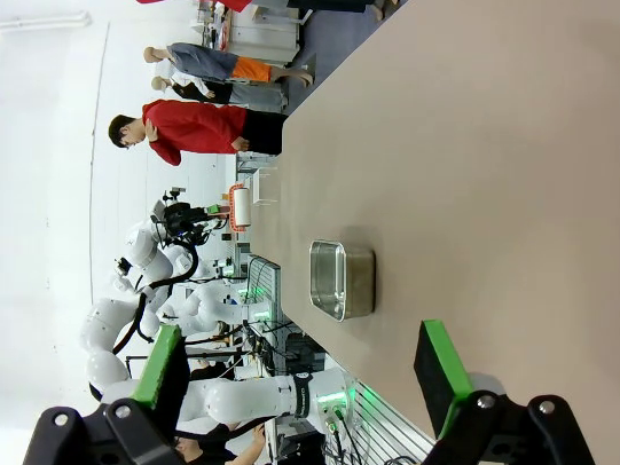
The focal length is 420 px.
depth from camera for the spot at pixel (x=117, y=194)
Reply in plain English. 4.22 meters, roughly.
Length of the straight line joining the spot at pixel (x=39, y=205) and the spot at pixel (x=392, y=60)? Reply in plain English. Best guess: 4.48 meters.
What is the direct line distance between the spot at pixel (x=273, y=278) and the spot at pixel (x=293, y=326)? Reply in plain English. I'd say 0.29 meters.
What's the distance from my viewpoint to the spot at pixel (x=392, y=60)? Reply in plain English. It's 0.58 meters away.
